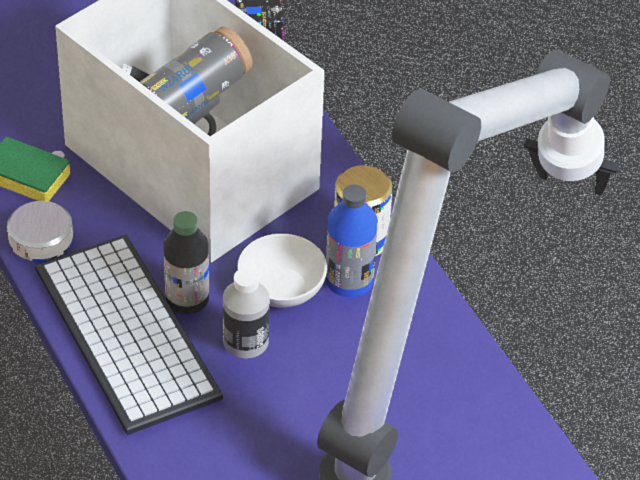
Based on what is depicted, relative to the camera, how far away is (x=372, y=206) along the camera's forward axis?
275.9 cm

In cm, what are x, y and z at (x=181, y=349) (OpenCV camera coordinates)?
(-17.5, 13.8, 270.2)

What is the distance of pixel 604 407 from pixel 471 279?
1.238 feet

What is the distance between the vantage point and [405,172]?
2.30 meters

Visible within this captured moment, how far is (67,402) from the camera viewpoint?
382.2cm

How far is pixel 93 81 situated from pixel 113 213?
0.619ft

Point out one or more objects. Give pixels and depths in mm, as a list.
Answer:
- bowl (286, 267): 2815 mm
- sponge (31, 170): 2891 mm

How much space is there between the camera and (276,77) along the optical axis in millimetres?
2837

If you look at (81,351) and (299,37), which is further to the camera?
(299,37)

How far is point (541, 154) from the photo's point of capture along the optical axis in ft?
8.77

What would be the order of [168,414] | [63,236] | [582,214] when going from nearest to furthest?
[168,414], [63,236], [582,214]

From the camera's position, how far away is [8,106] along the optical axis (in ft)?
9.89

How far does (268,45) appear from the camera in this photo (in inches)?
110.64

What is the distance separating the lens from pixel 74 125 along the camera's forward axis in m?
2.91

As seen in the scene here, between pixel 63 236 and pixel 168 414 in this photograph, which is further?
pixel 63 236

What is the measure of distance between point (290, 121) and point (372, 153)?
4.946 ft

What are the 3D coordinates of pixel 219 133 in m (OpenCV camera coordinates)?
(-0.126, -0.133, 2.677)

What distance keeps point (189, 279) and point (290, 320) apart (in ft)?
0.48
